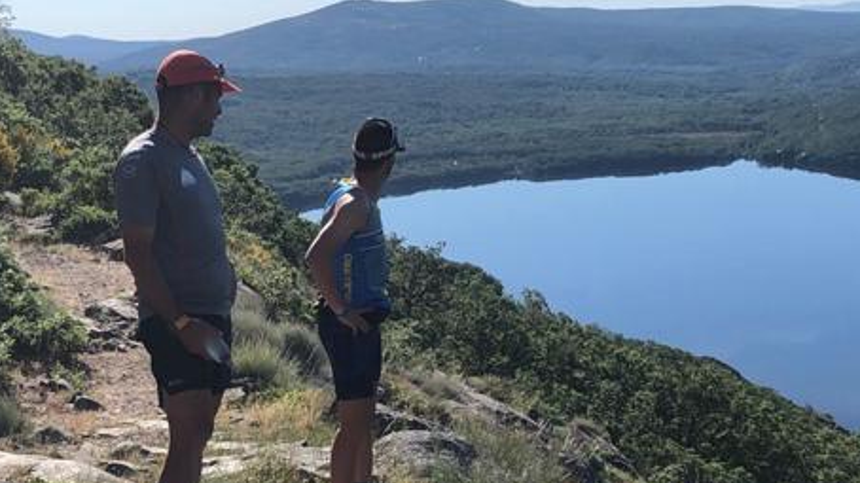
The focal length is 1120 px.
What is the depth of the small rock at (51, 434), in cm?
732.8
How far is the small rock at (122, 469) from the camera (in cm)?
646.9
